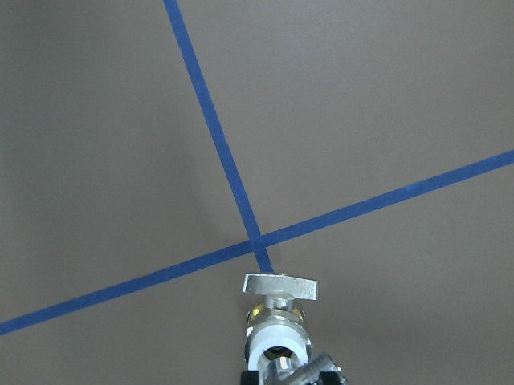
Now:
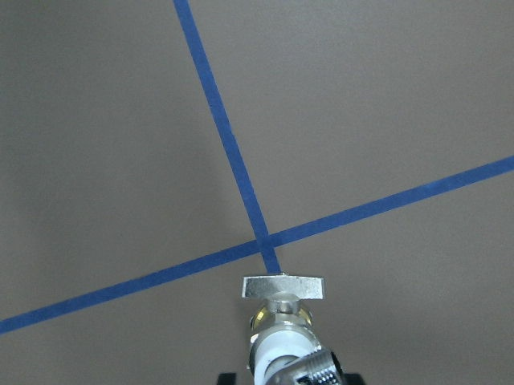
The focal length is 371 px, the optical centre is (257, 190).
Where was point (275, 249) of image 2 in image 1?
[267, 248]
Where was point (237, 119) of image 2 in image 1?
[230, 128]
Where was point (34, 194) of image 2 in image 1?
[42, 200]
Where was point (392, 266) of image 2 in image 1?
[376, 263]
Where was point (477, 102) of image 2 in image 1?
[452, 109]
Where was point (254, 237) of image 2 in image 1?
[247, 238]
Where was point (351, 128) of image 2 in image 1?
[336, 135]
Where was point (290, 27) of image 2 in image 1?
[278, 42]
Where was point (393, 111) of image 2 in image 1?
[375, 119]
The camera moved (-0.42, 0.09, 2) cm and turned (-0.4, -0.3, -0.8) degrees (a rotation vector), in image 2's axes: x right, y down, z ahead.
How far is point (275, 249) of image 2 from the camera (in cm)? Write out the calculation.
Match in image 1: (267, 248)
Lens distortion: small
Without the rotation = (267, 248) rotated by (0.4, 0.3, 0.8) degrees = (268, 246)
Disparity in x = 268 - 275 = -7 px, too small to triangulate
Depth: about 27.4 cm
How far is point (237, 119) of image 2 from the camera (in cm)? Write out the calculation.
Match in image 1: (230, 128)
Lens distortion: small
Without the rotation = (230, 128) rotated by (0.4, 0.3, 0.8) degrees = (233, 125)
Disparity in y = 125 - 119 = 6 px, too small to triangulate
Depth: about 27.1 cm
